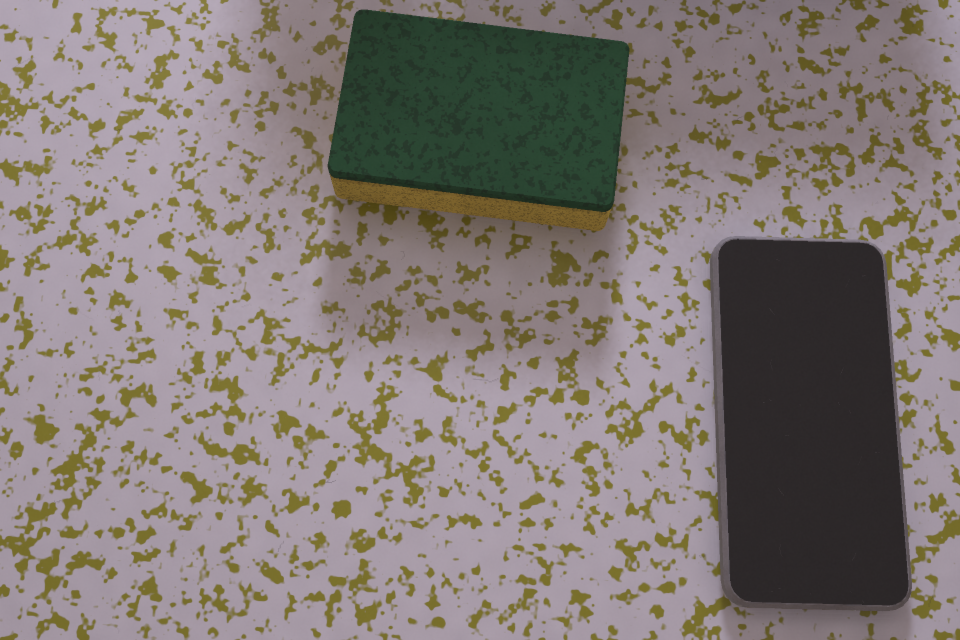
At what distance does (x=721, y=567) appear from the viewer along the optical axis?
41.8cm

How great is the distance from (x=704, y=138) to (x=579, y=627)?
209 millimetres

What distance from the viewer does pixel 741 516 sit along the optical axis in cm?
41.9

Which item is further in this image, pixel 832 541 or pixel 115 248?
pixel 115 248

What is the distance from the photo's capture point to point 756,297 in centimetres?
44.3

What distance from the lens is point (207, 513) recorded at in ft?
1.39

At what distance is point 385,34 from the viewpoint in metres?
0.45

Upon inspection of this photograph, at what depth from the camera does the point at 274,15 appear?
0.48 meters

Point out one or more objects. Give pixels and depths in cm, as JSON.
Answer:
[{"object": "phone", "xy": [807, 426], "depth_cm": 42.9}]

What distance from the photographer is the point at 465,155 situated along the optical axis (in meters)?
0.43

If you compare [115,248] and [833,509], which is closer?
[833,509]

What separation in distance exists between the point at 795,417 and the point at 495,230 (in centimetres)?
14.1

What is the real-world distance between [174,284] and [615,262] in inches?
7.08

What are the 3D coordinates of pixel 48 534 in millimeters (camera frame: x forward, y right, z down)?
(420, -164, 82)

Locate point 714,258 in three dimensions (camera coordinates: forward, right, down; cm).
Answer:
(44.8, 9.5, -2.5)

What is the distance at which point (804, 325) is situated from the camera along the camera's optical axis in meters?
0.44
